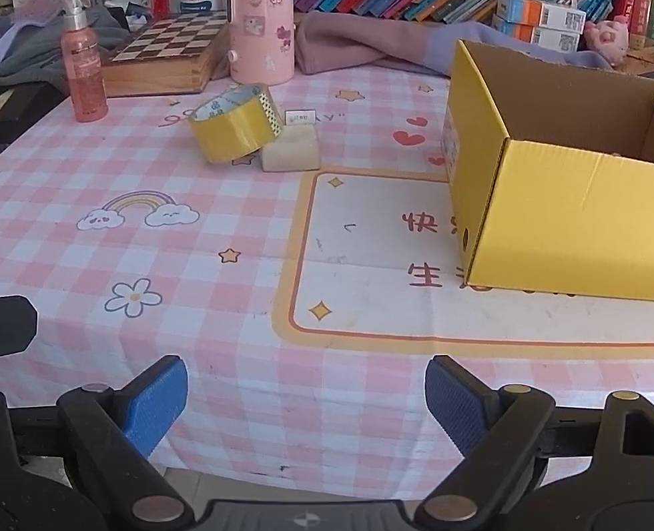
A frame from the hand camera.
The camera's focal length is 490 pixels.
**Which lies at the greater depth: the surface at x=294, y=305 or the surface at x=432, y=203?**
surface at x=432, y=203

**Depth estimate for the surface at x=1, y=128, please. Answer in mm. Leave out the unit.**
541

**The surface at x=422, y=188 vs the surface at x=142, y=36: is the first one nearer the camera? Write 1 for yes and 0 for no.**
1

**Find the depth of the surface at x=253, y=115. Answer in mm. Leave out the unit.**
421

